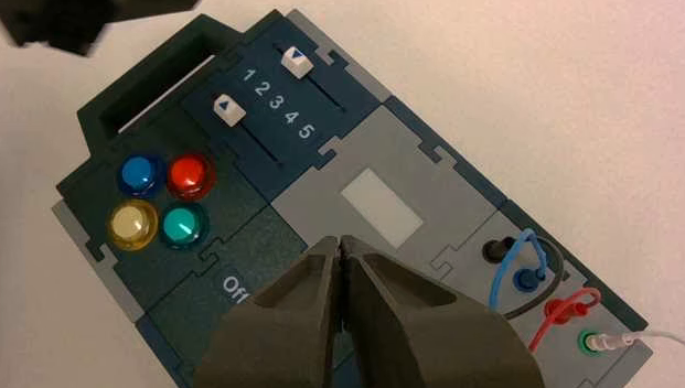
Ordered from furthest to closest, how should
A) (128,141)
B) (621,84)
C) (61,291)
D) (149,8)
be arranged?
(621,84)
(61,291)
(128,141)
(149,8)

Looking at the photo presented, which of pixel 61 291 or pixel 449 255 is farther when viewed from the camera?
pixel 61 291

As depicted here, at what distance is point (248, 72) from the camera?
32.0 centimetres

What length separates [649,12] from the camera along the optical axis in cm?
42.5

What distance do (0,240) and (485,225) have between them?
390 millimetres

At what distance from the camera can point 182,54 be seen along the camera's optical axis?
330 mm

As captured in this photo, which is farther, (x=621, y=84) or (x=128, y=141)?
(x=621, y=84)

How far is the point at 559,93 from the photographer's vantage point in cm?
40.6

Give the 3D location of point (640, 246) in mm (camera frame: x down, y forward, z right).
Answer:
(39, 369, 223)

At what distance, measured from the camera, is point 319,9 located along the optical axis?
0.43 metres

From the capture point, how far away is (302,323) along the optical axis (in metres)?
0.08

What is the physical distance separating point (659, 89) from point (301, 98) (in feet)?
1.00

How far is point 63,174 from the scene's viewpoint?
0.40 metres

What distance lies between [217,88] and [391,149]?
126mm

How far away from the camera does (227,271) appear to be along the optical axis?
283 millimetres

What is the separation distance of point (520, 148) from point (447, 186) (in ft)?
0.43

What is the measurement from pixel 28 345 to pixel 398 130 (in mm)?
332

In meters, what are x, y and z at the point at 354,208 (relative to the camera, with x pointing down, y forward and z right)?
(0.009, 0.293, 0.007)

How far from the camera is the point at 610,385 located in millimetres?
263

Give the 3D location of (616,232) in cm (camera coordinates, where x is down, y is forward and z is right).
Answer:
(2.9, 37.2, 20.8)

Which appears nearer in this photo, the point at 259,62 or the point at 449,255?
the point at 449,255

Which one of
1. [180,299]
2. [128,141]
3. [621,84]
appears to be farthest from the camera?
[621,84]

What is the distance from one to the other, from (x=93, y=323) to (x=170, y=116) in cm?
18.2
